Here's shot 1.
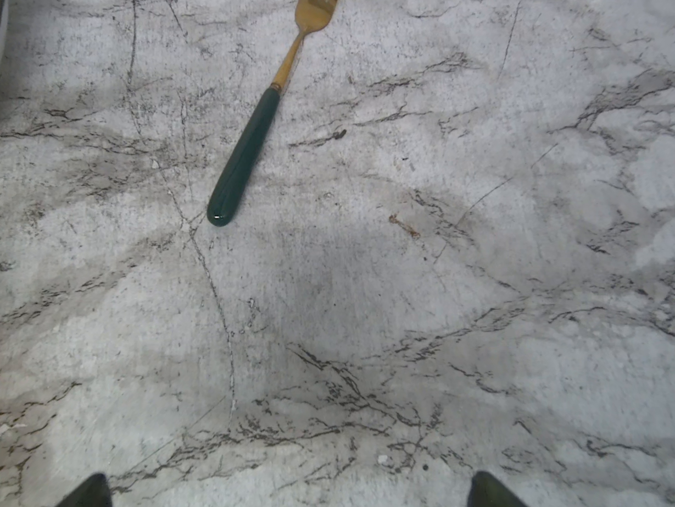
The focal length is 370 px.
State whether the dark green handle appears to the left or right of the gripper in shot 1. Left
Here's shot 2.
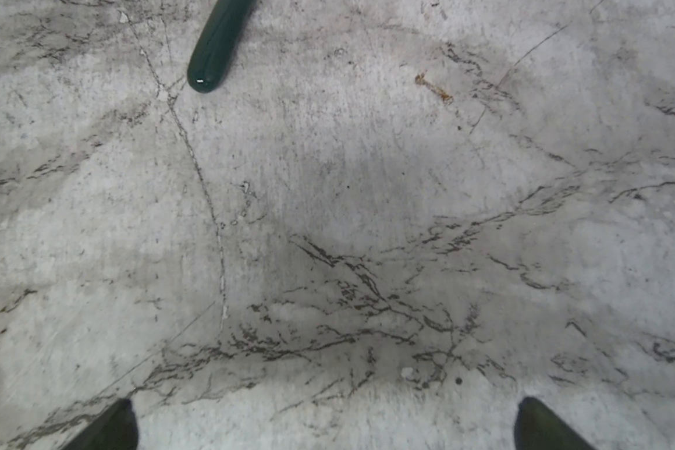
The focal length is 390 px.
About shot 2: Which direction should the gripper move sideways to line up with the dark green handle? Left
